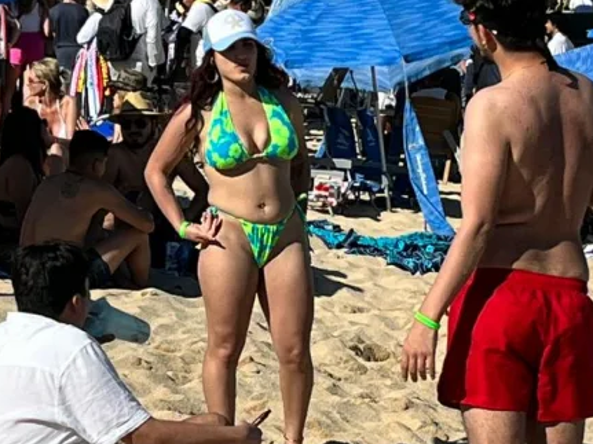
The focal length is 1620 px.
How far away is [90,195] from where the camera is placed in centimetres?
744

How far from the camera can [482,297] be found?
12.1 feet

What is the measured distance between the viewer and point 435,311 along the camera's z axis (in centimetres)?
358

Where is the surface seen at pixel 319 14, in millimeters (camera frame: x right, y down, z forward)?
(170, -1533, 12026)

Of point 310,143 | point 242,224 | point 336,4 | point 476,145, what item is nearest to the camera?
point 476,145

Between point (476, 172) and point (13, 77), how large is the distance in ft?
34.0

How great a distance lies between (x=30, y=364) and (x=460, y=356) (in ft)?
3.36

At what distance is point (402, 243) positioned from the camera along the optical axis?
1055 cm

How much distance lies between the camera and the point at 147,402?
6.17 meters

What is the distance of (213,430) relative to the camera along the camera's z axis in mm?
4005

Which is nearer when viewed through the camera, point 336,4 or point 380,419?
point 380,419

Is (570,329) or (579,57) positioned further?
(579,57)

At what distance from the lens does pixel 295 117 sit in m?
5.41

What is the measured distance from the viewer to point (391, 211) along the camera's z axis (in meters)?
12.6

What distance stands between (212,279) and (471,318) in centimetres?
164

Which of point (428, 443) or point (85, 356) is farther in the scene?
point (428, 443)

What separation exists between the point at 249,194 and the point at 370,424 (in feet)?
5.15

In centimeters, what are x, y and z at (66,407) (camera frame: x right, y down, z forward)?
(-55, 45, 386)

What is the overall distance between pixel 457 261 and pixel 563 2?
21735mm

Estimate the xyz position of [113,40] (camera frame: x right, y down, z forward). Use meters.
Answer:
(-1.41, -1.40, 12.46)

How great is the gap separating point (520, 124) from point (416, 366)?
23.0 inches

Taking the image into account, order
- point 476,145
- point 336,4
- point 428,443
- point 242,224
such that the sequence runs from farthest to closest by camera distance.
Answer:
point 336,4 → point 428,443 → point 242,224 → point 476,145

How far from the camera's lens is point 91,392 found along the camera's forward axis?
12.6 ft
